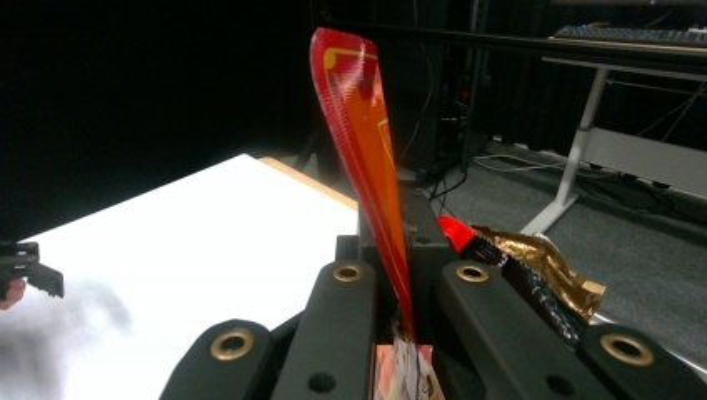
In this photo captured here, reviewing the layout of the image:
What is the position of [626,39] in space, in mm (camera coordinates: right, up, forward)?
(810, 475, 1065)

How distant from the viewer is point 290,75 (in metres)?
1.608

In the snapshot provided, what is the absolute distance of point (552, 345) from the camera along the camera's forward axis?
5.3 centimetres

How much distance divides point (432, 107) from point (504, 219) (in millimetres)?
594

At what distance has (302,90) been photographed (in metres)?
1.692

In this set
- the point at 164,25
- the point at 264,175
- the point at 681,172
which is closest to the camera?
the point at 264,175

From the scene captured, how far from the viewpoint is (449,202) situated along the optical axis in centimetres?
175.0

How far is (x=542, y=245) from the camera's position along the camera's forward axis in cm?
23.6

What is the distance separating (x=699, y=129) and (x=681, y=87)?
0.181 metres

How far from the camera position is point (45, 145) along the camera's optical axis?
3.282 feet

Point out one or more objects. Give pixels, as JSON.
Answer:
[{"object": "flat seal", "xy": [367, 140]}]

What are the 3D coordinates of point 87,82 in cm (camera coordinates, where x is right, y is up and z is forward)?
(-75.8, 33.5, 102.8)

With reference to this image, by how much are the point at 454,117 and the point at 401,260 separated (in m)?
1.874

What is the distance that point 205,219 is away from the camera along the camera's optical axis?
0.603 m

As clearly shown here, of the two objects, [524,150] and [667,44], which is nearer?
[667,44]

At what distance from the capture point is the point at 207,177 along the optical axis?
0.722 m

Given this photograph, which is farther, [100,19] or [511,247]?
[100,19]

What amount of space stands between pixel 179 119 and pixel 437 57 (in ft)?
3.401
